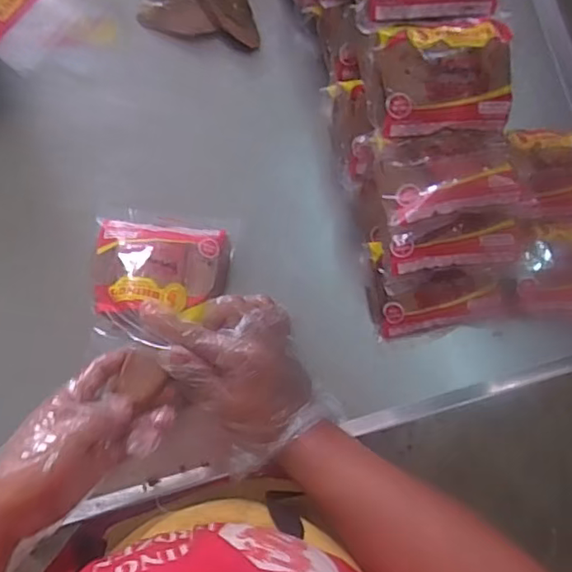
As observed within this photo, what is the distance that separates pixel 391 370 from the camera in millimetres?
626

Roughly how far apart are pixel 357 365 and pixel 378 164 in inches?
8.85

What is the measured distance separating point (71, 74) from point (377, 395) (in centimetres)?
48.5

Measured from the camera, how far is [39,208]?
669 millimetres

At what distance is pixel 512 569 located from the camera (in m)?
0.388

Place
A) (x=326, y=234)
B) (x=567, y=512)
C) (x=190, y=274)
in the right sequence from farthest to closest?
(x=567, y=512)
(x=326, y=234)
(x=190, y=274)

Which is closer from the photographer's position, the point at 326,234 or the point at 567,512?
the point at 326,234

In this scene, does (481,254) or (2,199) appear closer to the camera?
(481,254)

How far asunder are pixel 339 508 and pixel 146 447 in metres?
0.178

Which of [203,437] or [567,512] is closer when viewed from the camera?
[203,437]

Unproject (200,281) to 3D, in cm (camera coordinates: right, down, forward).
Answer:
(-8.6, -0.5, 57.6)

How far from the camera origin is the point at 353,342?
0.634 metres

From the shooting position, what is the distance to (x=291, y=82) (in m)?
0.645

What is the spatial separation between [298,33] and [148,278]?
1.065ft

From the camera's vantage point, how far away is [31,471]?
1.464 ft

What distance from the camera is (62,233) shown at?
0.677 m

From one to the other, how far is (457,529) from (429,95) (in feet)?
1.180

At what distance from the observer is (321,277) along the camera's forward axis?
0.645 meters

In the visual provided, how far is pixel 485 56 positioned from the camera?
19.93 inches

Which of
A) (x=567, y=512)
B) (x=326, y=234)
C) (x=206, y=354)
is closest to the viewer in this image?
(x=206, y=354)

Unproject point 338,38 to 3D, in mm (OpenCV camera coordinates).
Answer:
(58, -275, 635)

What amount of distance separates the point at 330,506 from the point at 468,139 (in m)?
0.351

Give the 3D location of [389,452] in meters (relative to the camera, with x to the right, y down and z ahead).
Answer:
(0.251, 0.404, 1.392)
